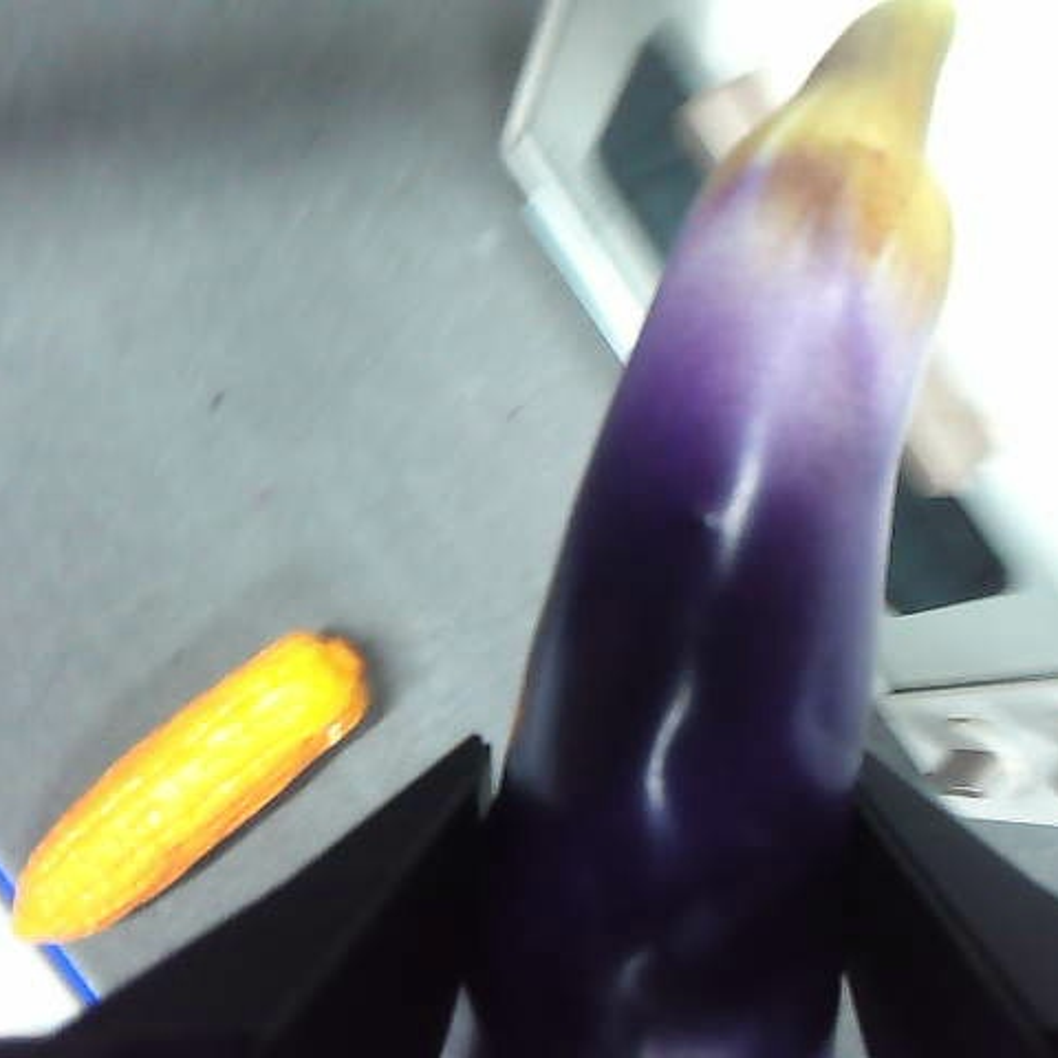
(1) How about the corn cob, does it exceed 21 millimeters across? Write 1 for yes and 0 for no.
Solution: 1
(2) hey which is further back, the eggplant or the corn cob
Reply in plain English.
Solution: Looks like the corn cob.
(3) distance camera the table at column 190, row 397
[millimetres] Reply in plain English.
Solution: Maybe 400 millimeters.
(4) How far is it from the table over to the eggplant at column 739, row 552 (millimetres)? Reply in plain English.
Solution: I'd say 361 millimeters.
